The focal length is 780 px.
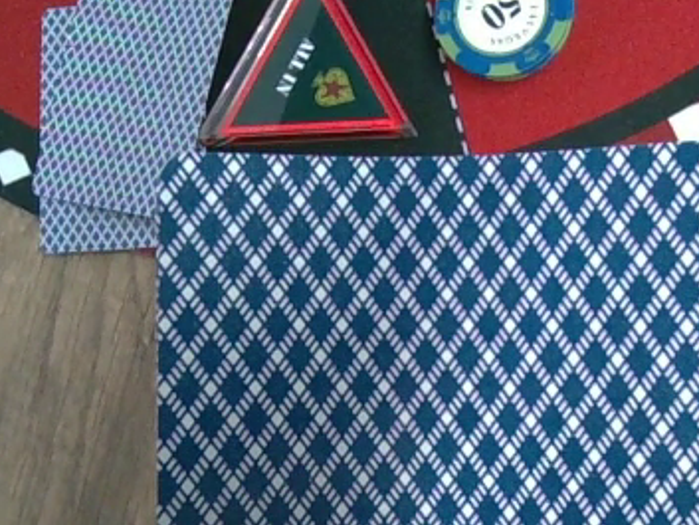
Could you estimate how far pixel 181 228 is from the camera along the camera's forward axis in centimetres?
7.6

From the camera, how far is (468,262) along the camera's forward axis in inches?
2.72

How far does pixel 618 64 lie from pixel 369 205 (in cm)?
17.9

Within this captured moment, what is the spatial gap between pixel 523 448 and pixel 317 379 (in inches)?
0.77

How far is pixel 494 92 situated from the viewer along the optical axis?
0.773 ft

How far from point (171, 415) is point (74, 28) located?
0.798 ft

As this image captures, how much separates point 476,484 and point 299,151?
19.5cm

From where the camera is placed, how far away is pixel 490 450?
0.067 metres

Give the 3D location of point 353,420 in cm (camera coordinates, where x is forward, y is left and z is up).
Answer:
(7.0, 0.0, -1.4)

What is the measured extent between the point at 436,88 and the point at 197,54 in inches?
3.13

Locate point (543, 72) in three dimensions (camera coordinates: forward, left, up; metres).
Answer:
(0.232, -0.058, 0.057)

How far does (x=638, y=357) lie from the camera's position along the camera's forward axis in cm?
6.5

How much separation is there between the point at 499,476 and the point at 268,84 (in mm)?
206

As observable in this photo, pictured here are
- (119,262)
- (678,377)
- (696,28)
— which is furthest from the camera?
(119,262)

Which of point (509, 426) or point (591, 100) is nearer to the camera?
point (509, 426)

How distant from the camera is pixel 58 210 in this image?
27.8cm

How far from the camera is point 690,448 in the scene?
6.3cm

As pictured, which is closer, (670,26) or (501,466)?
(501,466)

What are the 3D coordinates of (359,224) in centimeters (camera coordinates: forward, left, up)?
(7.3, -0.1, 0.3)

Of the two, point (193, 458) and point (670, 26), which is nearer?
point (193, 458)

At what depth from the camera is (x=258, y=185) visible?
7.6 cm

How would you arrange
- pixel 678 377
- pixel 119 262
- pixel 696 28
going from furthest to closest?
pixel 119 262
pixel 696 28
pixel 678 377

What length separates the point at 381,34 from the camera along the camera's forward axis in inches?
9.85
